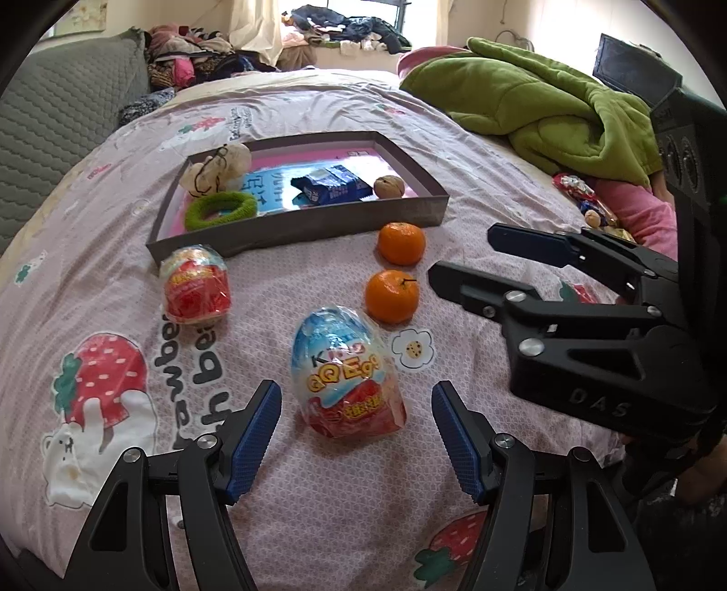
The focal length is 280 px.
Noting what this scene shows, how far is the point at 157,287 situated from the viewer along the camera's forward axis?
0.673 feet

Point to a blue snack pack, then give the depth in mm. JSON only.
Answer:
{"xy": [332, 184], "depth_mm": 263}

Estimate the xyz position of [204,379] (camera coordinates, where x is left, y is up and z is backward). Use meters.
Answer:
(0.102, -0.045, -0.161)

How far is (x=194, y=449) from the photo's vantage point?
0.222 ft

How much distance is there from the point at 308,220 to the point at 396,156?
206 millimetres

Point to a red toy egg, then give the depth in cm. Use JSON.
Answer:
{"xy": [196, 284], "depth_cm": 15.8}

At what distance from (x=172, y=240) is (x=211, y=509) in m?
0.227

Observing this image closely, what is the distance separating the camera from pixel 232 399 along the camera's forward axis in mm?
159

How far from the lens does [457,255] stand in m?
0.252

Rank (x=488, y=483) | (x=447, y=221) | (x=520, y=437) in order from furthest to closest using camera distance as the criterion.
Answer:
(x=447, y=221), (x=520, y=437), (x=488, y=483)

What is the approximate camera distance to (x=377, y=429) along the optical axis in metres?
0.136

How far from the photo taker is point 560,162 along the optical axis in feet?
1.507

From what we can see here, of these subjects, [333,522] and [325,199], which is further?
[325,199]

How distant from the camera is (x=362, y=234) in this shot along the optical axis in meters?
0.262

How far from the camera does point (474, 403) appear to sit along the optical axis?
0.557 ft

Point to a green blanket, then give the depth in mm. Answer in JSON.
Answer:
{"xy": [545, 105], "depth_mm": 417}

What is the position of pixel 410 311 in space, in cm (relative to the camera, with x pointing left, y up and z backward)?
(-3.6, 0.0, -19.2)

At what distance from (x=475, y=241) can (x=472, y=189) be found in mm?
128

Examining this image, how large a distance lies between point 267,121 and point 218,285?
0.497 meters

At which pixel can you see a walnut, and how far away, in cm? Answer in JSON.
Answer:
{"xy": [390, 187], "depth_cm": 27.5}

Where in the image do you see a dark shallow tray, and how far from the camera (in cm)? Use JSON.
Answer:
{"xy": [346, 223], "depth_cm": 25.1}

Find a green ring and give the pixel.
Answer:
[221,209]

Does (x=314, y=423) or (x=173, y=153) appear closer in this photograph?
(x=314, y=423)
